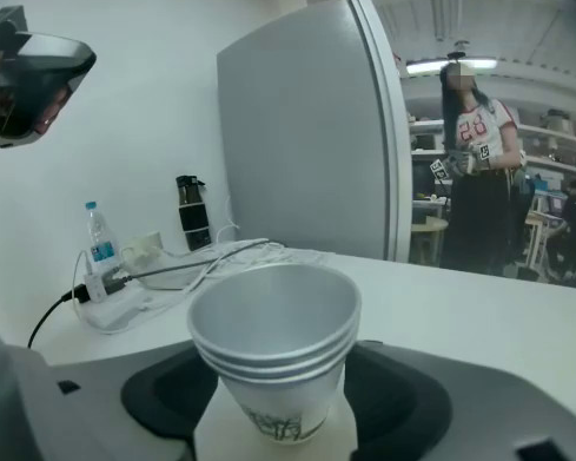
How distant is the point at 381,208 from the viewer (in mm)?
411

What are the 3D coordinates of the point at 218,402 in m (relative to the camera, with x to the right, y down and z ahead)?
(-0.058, 0.143, 0.103)

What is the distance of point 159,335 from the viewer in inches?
7.26

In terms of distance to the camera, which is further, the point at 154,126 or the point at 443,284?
the point at 154,126

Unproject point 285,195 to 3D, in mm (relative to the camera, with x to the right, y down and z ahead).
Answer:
(-7, -104, 525)

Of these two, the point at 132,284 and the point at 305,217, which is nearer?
the point at 132,284

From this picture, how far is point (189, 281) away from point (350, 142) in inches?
19.12

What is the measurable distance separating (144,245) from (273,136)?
472mm

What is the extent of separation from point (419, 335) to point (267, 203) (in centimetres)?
49.9

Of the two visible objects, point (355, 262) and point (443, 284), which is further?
point (355, 262)

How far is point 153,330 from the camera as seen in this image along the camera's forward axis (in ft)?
0.63

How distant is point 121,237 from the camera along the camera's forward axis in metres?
0.42

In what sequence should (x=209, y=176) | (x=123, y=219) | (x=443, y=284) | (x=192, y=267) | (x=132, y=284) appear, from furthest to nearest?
(x=209, y=176) → (x=123, y=219) → (x=192, y=267) → (x=132, y=284) → (x=443, y=284)

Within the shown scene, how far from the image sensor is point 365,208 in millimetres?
430

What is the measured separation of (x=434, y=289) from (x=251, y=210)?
0.53m

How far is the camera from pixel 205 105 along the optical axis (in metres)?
0.62

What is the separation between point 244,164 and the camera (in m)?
0.56

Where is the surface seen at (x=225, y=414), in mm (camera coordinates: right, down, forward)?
(-49, 145, 93)

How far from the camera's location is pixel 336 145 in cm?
43.0

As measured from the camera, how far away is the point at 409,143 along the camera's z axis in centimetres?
33.7

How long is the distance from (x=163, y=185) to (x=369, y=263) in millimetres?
646

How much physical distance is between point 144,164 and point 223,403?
65.5 centimetres

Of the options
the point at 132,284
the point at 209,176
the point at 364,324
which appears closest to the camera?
the point at 364,324
